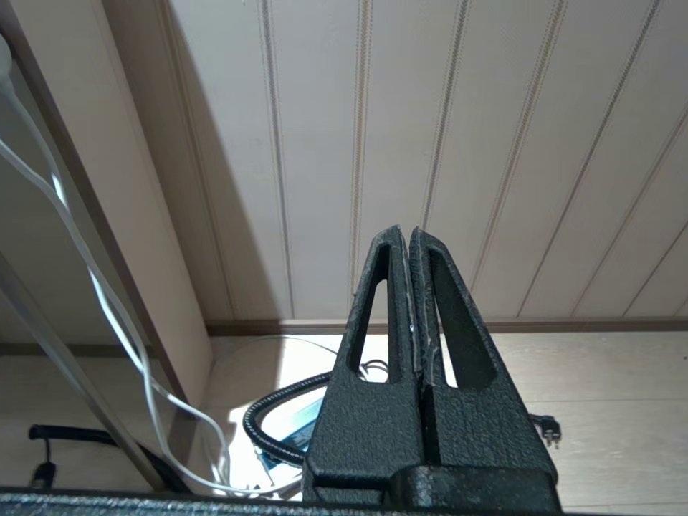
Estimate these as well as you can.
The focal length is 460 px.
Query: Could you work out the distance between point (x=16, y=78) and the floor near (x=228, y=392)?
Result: approximately 65.3 cm
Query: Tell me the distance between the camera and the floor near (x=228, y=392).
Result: approximately 89.8 cm
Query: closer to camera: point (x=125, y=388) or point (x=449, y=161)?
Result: point (x=449, y=161)
